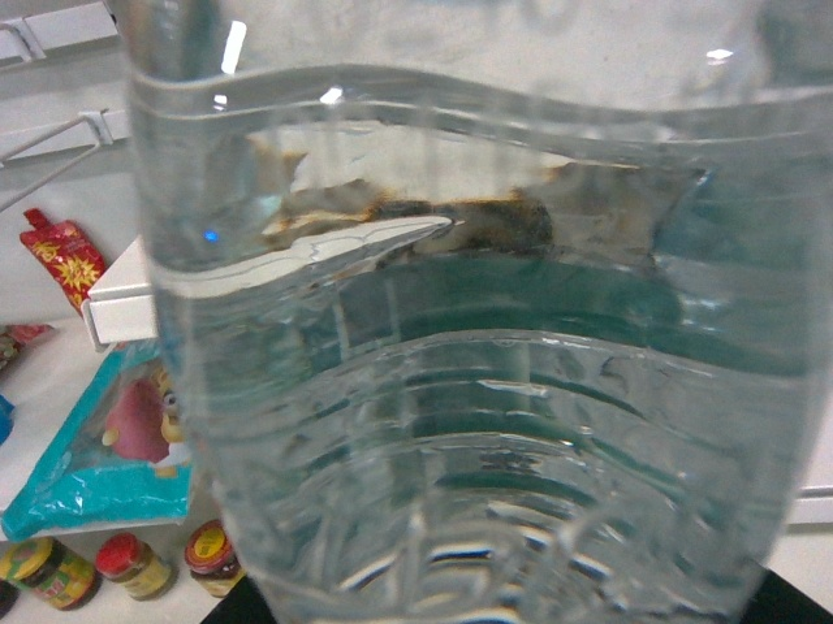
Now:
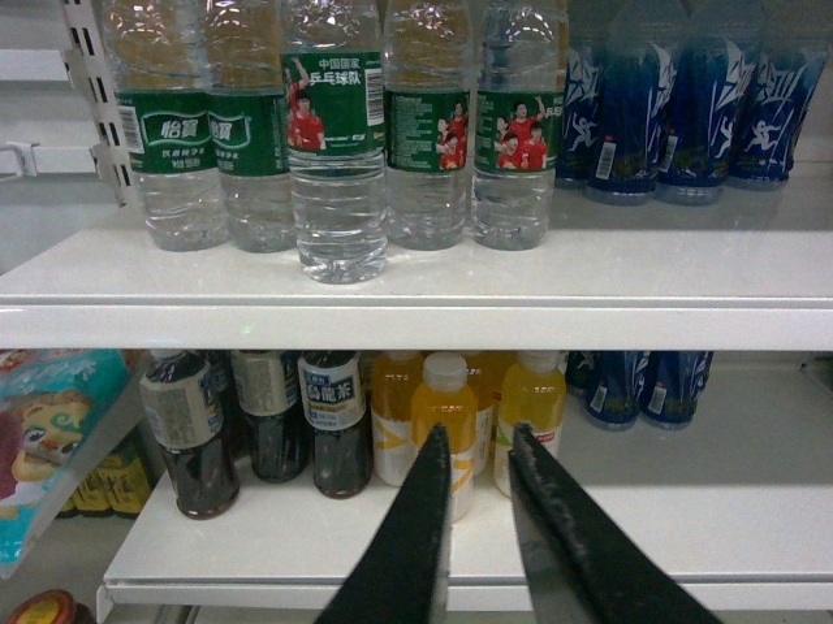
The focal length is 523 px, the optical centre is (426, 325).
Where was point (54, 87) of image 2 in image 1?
[106, 44]
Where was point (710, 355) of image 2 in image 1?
out of view
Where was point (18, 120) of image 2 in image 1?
[83, 87]
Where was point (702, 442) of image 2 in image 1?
out of view
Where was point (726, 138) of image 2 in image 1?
out of view
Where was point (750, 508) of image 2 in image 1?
out of view
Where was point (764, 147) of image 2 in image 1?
out of view
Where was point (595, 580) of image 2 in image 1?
on the gripper
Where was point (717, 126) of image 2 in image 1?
out of view
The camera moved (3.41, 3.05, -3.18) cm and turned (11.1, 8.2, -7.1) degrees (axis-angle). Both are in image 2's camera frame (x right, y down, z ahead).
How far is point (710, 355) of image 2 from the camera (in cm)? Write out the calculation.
Match in image 1: out of view, so can't triangulate
Depth ≈ 65.3 cm
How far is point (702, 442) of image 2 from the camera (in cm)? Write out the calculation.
Match in image 1: out of view, so can't triangulate
Depth ≈ 66.2 cm
